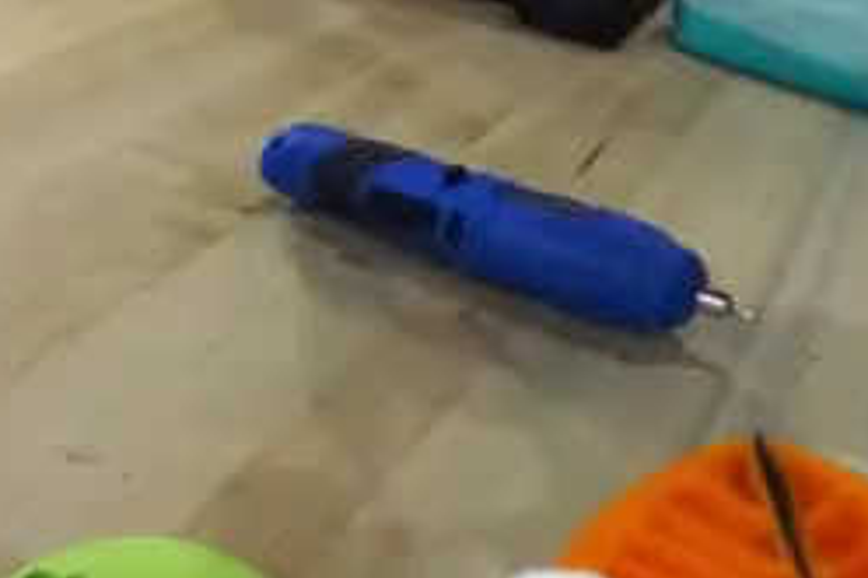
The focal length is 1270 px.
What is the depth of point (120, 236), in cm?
55.6
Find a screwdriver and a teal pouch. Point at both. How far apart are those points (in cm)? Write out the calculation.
Screwdriver: at (477, 218), depth ≈ 54.1 cm
Teal pouch: at (859, 15), depth ≈ 81.6 cm
Offset across the image ≈ 30.4 cm
Depth offset = 81.6 - 54.1 = 27.5 cm
Straight-line distance = √(offset across the image² + depth offset²) = √(30.4² + 27.5²) = 41.0 cm
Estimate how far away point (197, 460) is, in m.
0.438
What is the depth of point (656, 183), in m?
0.682
